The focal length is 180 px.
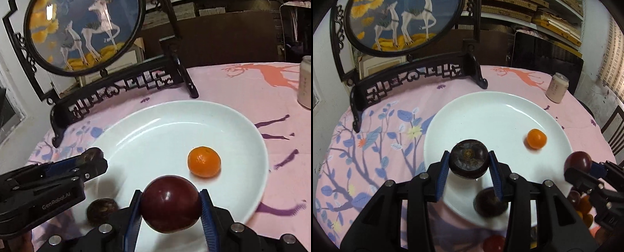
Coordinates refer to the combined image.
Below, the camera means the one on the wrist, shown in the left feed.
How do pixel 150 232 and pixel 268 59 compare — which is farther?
pixel 268 59

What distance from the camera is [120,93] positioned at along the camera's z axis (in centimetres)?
53.4

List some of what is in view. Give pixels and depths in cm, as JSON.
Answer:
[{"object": "plate", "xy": [232, 123], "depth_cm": 23.3}, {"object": "framed screen", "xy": [85, 16], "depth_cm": 33.4}, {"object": "plum", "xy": [170, 203], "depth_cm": 9.5}]

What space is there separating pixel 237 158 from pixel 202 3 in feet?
3.566

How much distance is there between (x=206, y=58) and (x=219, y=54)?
8.5 cm

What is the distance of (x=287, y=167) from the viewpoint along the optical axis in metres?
0.167

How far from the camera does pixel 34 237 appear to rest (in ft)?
0.668

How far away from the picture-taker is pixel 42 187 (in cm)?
10.8

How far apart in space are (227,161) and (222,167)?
0.035 feet

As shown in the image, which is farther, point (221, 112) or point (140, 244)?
point (221, 112)

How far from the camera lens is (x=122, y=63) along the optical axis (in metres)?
1.192

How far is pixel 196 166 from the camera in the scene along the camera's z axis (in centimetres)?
18.5

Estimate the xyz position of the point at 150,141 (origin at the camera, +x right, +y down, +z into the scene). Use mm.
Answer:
(-8, 24, 288)

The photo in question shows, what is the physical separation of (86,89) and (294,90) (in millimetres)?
490

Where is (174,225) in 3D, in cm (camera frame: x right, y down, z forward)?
(1.1, 6.0, 9.5)

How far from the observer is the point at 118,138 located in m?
0.301

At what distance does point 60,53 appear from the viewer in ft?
1.213
